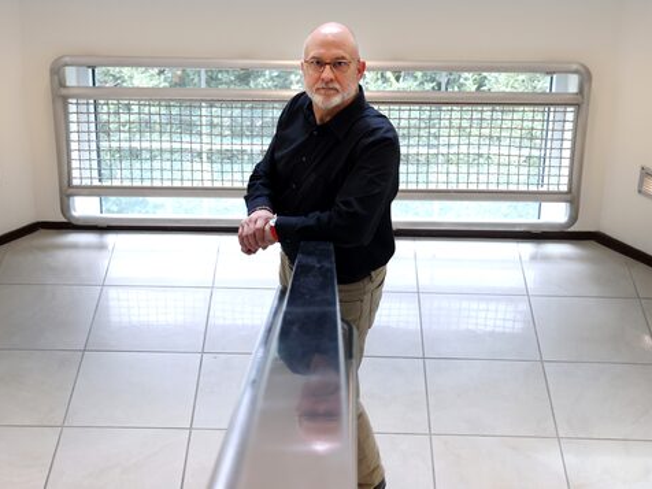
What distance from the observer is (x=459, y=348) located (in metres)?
4.04

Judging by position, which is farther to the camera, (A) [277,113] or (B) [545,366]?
(A) [277,113]

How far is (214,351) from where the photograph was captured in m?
4.02

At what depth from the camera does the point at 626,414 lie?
12.1 feet

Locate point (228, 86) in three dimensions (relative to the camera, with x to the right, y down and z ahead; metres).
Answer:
(-0.40, -0.64, 4.65)

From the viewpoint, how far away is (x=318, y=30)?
2.69 m

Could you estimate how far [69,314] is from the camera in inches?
167

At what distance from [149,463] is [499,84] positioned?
2171 millimetres

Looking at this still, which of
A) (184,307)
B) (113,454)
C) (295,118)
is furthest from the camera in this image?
(184,307)

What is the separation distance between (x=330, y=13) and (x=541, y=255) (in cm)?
132

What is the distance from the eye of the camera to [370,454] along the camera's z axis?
120 inches

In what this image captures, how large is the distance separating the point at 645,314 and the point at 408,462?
1.33 m

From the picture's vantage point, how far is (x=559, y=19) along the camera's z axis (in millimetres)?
4521

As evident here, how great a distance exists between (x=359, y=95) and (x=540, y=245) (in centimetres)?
229

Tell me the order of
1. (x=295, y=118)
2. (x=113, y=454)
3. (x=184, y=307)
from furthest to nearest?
(x=184, y=307), (x=113, y=454), (x=295, y=118)

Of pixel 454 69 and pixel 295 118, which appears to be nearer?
pixel 295 118

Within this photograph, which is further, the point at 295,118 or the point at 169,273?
the point at 169,273

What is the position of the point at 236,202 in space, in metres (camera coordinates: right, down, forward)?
(-0.39, -0.18, 4.95)

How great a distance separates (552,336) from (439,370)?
0.50m

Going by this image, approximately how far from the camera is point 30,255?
4.69 m

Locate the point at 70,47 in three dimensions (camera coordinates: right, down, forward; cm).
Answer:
(-102, -79, 458)

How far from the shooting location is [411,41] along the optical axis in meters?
4.55

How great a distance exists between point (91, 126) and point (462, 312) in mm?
1719
